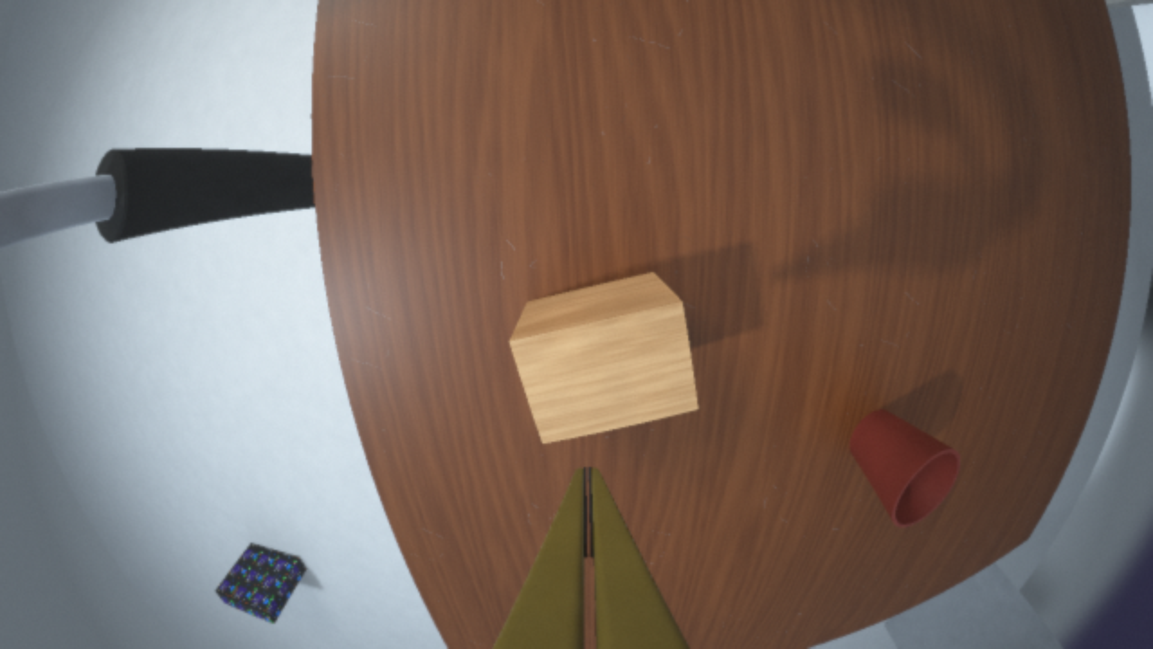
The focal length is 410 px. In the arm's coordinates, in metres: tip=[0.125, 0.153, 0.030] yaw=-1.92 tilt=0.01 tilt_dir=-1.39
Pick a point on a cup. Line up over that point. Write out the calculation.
Cup: at (898, 464)
Going straight down, the gripper lands at: (584, 386)
Error right in the picture ≈ 0.214 m
Error up in the picture ≈ -0.081 m
Picture right, in the arm's axes = (cos(yaw), sin(yaw)) = (cos(-1.92), sin(-1.92)) = (-0.342, -0.940)
Picture up, in the arm's axes = (-sin(yaw), cos(yaw)) = (0.940, -0.342)
Move = error right · picture right + error up · picture up = 0.214 · (-0.342, -0.940) + (-0.081) · (0.940, -0.342) = (-0.149, -0.173) m
New position = tip + move = (0.125, 0.153) + (-0.149, -0.173) = (-0.024, -0.020) m
Distance to move = √((-0.149)² + (-0.173)²) = 0.228 m
Lined up to begin with (within 0.02 m)? 0.228 ≥ 0.02, so no
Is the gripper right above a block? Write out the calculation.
Block: at (604, 357)
Going straight down, the gripper lands at: (584, 386)
Error right in the picture ≈ 0.009 m
Error up in the picture ≈ 0.013 m
Picture right, in the arm's axes = (cos(yaw), sin(yaw)) = (cos(-1.92), sin(-1.92)) = (-0.342, -0.940)
Picture up, in the arm's axes = (-sin(yaw), cos(yaw)) = (0.940, -0.342)
Move = error right · picture right + error up · picture up = 0.009 · (-0.342, -0.940) + 0.013 · (0.940, -0.342) = (0.009, -0.013) m
New position = tip + move = (0.125, 0.153) + (0.009, -0.013) = (0.134, 0.140) m
Distance to move = √(0.009² + (-0.013)²) = 0.016 m
Lined up (within 0.02 m)? 0.016 < 0.02, so yes
